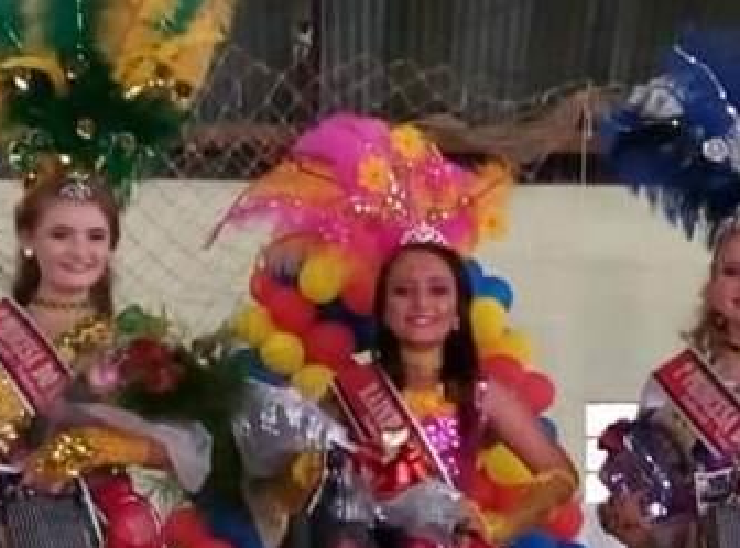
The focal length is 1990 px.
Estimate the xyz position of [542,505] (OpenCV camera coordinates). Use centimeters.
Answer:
(29, 39, 330)

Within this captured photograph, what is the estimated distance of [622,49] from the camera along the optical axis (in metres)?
7.67

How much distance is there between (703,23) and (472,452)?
4.50 meters

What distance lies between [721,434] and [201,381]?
2.70 ft

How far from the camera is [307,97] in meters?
7.31

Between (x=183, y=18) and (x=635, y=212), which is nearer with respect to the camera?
(x=183, y=18)

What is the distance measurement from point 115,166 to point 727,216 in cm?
100

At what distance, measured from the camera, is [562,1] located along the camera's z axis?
744 centimetres

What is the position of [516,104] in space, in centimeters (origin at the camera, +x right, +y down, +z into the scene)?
(55, -64, 752)

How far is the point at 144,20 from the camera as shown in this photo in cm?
319

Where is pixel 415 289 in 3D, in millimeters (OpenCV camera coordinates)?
(76, 26, 3365)

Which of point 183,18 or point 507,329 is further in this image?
point 507,329

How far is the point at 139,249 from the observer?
6.68 m

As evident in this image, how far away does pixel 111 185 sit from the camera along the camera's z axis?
3.23 meters

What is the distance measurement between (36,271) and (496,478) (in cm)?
99

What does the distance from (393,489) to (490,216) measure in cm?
82

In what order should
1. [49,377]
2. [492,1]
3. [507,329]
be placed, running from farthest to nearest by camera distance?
[492,1]
[507,329]
[49,377]

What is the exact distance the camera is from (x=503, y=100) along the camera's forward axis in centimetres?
774

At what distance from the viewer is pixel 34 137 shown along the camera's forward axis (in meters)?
3.21

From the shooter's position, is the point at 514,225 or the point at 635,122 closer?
the point at 635,122

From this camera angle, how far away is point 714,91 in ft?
10.8

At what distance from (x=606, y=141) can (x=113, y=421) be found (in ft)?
3.29

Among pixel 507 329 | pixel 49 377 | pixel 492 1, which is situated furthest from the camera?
pixel 492 1
